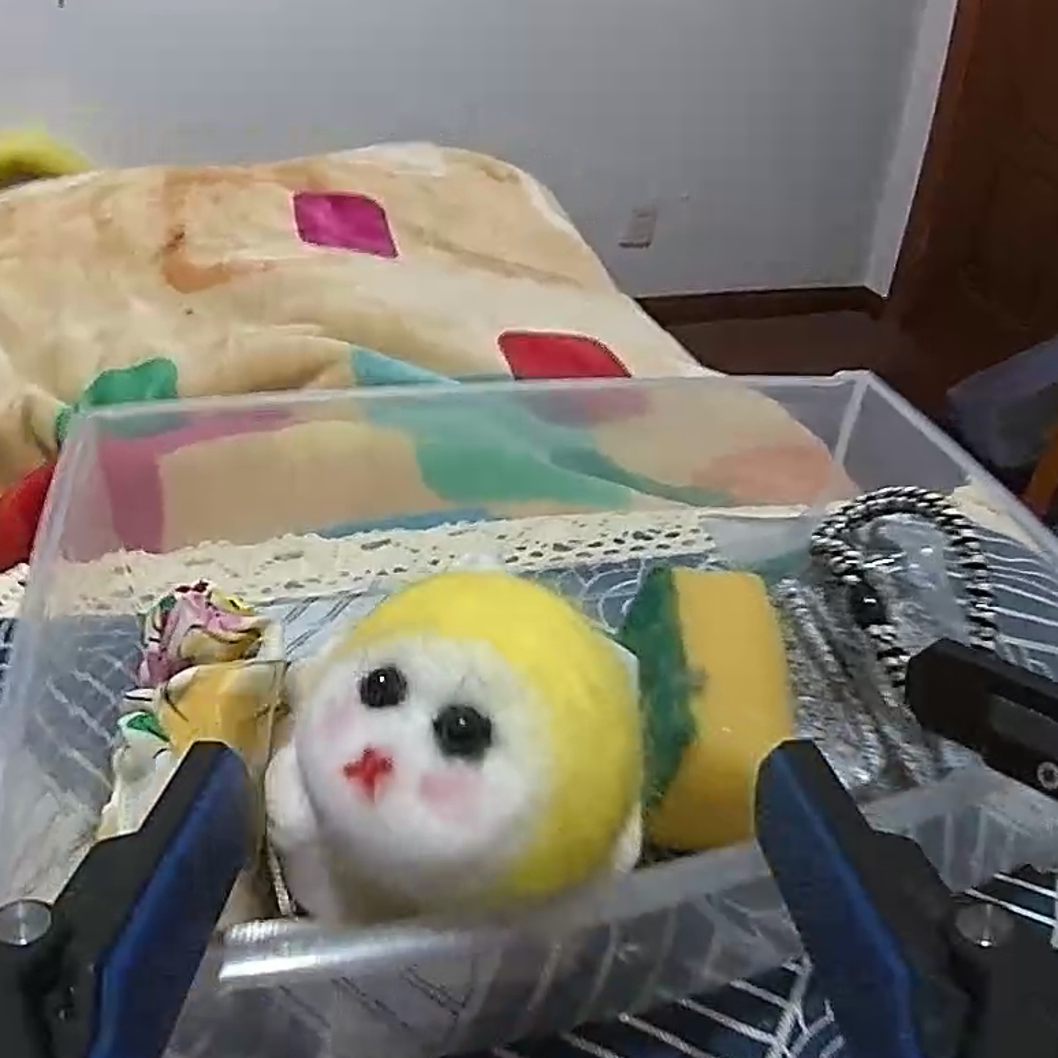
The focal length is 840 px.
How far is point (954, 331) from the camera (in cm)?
199.3
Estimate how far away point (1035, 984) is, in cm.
6.1
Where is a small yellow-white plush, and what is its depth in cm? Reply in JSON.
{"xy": [455, 762], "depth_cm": 10.0}
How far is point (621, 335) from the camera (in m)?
0.634
